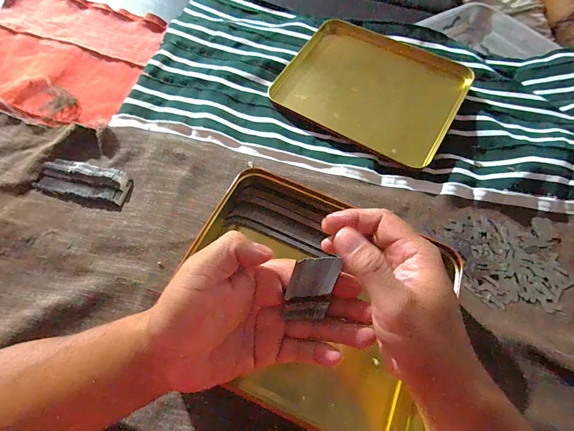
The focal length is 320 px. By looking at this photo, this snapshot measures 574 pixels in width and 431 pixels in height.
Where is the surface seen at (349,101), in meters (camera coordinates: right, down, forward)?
(0.093, -0.167, 0.471)

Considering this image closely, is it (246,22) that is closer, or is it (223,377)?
(223,377)

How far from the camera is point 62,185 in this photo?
36.8 centimetres

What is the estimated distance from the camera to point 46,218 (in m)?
0.349

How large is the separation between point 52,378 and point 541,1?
2.049 meters

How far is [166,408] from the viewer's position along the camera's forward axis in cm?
27.9

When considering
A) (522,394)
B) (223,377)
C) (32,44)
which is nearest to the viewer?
(223,377)

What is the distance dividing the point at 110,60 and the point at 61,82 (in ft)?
0.249

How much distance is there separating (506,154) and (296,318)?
374 millimetres

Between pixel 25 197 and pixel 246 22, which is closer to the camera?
pixel 25 197

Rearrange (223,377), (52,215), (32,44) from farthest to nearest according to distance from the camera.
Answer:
(32,44) → (52,215) → (223,377)

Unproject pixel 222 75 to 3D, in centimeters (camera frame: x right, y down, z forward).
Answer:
(-9.6, -20.9, 47.6)

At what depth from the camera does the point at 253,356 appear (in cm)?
23.2

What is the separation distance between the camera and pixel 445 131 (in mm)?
430

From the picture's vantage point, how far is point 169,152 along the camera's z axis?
1.303 feet

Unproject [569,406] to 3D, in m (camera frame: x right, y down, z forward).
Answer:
(0.273, 0.184, 0.310)

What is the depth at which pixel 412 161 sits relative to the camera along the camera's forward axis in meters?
0.421

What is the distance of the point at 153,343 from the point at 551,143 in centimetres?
51.9

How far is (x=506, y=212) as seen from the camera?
40.3 cm

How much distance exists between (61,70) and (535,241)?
0.668 meters

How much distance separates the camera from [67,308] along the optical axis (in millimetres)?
303

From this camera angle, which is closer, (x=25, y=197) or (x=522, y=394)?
(x=522, y=394)

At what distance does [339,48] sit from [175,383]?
1.636ft
